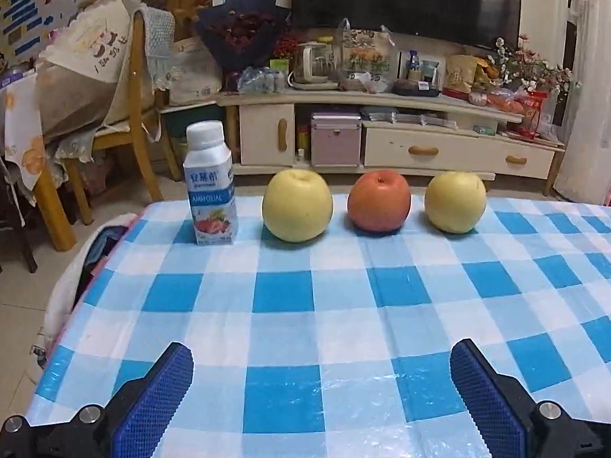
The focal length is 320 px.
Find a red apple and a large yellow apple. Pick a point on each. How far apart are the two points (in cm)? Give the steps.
Red apple: at (381, 196), depth ≈ 35.0 cm
Large yellow apple: at (297, 208), depth ≈ 32.5 cm
Difference in the image plane ≈ 9.3 cm
Depth difference = 35.0 − 32.5 = 2.5 cm
Straight-line distance = √(difference in the image plane² + depth difference²) = √(9.3² + 2.5²) = 9.6 cm
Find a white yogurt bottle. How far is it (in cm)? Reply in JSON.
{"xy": [207, 168], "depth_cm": 30.1}
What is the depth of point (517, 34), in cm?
120.0
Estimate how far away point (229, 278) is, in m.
0.311
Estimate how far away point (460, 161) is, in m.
1.398
